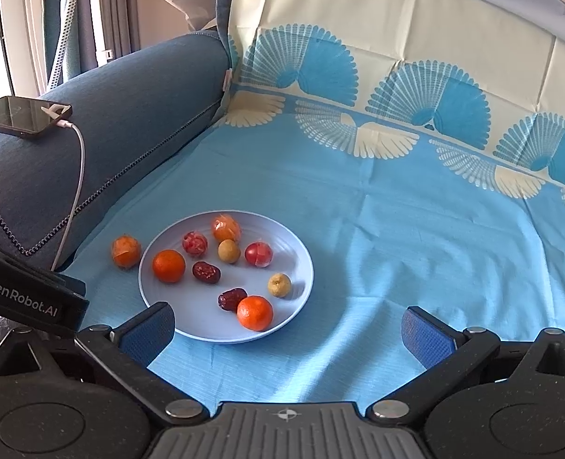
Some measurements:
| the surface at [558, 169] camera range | 60.3cm. |
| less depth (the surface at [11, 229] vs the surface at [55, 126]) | The surface at [11, 229]. |
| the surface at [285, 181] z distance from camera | 56.1cm. |
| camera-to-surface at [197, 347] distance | 33.5cm. |
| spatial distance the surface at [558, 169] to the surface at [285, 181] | 62.2cm. |
